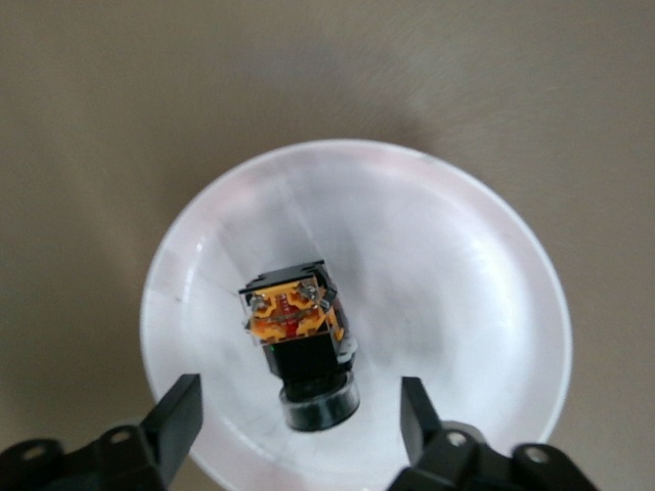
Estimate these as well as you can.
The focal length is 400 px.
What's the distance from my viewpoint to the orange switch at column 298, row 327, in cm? 15.3 centimetres or so.
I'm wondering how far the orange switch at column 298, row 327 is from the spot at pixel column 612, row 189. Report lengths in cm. approx 13.8 centimetres
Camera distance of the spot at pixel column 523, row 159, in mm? It's roughly 161 millimetres from the lens.
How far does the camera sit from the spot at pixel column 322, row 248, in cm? That's 17.2 centimetres.
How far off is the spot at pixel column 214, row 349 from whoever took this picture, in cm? About 18.9 centimetres.
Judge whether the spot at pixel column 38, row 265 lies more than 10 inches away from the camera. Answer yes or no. no
